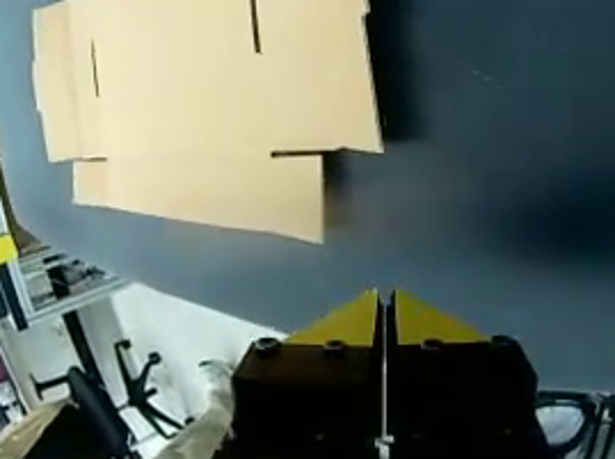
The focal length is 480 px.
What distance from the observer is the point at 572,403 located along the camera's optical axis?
2.746ft

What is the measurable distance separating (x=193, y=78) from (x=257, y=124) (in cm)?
5.6

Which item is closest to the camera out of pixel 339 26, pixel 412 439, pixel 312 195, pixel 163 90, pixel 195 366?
pixel 412 439

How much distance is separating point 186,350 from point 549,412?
166.7 centimetres

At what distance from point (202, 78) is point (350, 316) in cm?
18.7

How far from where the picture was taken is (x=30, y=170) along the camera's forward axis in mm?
537

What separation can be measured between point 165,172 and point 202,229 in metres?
0.04

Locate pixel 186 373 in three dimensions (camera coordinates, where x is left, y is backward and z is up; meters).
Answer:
(0.609, -2.275, -0.726)

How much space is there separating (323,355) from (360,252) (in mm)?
124

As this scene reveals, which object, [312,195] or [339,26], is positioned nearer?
[339,26]

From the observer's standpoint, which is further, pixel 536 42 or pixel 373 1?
pixel 373 1

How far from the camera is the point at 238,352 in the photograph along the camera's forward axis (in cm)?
181.8

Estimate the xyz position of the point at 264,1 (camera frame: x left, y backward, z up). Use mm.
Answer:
(22, -200, 101)

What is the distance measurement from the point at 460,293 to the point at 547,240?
43 mm

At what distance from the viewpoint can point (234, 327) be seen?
177.1 cm

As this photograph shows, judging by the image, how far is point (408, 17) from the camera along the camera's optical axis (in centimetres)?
15.8

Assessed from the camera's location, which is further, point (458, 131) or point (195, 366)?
point (195, 366)

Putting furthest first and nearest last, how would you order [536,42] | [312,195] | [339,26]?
1. [312,195]
2. [339,26]
3. [536,42]

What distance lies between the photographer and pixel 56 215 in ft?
1.65

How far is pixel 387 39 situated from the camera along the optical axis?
166mm

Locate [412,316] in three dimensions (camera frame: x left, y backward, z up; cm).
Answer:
(-2.1, -9.7, -1.8)

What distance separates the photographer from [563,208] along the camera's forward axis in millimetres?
145

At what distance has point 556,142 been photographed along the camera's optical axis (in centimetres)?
13.9
